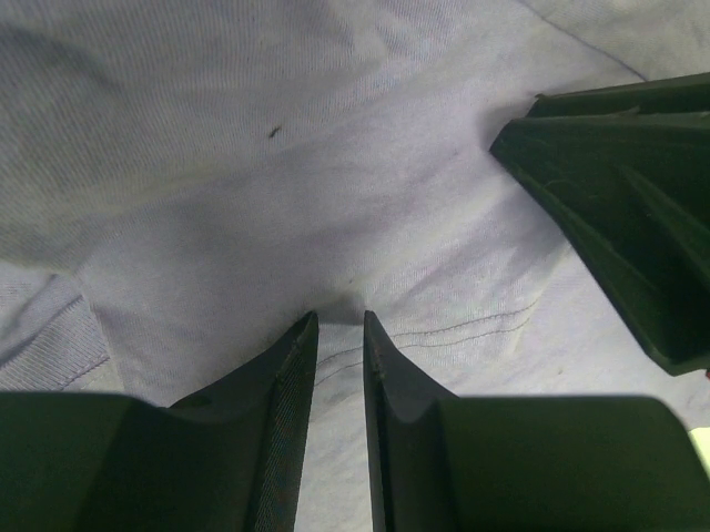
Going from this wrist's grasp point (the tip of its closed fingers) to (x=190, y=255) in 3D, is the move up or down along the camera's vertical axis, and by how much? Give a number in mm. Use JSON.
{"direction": "up", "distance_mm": 21}

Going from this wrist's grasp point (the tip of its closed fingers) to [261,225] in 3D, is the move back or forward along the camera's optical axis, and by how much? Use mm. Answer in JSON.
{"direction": "back", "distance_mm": 24}

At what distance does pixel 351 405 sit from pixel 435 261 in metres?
0.066

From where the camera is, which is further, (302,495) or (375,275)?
(302,495)

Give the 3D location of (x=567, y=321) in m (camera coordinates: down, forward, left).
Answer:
(0.025, 0.205, -0.101)

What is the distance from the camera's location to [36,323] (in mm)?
114

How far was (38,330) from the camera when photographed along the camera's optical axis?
0.114 metres

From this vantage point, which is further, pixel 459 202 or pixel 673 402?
pixel 673 402

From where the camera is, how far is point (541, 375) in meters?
0.214

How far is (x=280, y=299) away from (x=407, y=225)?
0.048 metres

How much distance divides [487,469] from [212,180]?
0.339 ft

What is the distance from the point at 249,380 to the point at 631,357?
23.3cm

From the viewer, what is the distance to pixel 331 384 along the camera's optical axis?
0.162 meters

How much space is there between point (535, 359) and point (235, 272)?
152 mm

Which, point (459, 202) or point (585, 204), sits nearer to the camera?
point (585, 204)

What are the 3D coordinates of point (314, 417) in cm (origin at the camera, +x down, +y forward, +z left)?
(5.6, 16.7, 1.5)

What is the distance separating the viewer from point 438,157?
13.8 cm

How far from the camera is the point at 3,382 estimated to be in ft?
0.365

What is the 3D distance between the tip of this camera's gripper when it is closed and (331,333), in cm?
0.6

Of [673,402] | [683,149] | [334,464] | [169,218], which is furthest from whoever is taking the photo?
[673,402]

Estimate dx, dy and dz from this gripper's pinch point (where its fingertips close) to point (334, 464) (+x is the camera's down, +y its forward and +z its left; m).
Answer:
(0.065, 0.032, 0.002)

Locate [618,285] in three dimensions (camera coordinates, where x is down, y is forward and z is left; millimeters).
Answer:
(4, 117, -72)

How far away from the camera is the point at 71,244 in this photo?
0.345ft

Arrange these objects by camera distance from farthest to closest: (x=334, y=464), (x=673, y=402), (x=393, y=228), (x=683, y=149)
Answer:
1. (x=673, y=402)
2. (x=334, y=464)
3. (x=393, y=228)
4. (x=683, y=149)

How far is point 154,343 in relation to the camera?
4.83 inches

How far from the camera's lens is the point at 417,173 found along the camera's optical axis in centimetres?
13.7

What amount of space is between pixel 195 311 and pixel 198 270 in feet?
0.040
